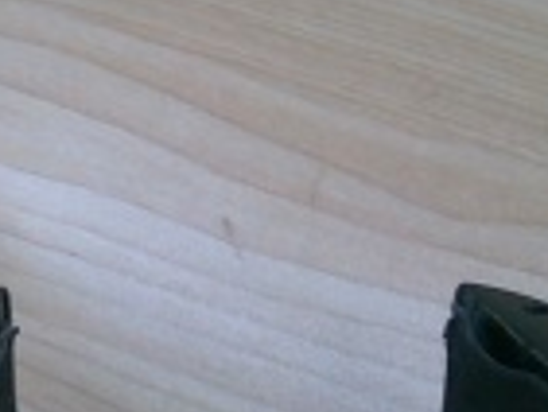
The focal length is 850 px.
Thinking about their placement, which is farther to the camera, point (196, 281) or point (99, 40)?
point (99, 40)

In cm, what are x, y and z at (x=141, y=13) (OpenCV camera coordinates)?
(-3.0, -4.3, 19.3)

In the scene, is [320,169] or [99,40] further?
[99,40]

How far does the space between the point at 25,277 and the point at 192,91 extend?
54 millimetres

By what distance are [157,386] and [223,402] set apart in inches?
0.45

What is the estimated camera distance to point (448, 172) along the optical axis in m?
0.17

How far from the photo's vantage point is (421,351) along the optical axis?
5.70 inches

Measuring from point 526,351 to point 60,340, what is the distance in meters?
0.09

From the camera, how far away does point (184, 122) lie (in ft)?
0.57

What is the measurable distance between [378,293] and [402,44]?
6.2 cm

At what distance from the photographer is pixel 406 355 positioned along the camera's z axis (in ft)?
0.47

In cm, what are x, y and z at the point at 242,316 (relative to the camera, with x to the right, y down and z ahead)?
(-0.6, 1.9, 14.7)

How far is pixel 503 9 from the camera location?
0.20 metres

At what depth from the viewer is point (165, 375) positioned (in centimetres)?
14.0

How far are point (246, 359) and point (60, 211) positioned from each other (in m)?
0.05

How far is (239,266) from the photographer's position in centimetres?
15.3

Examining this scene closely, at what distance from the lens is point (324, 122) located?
6.87 inches

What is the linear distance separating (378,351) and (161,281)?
0.131 ft

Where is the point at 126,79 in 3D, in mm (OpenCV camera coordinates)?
(-32, -27, 180)

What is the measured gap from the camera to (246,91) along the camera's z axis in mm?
180

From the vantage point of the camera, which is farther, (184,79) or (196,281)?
(184,79)
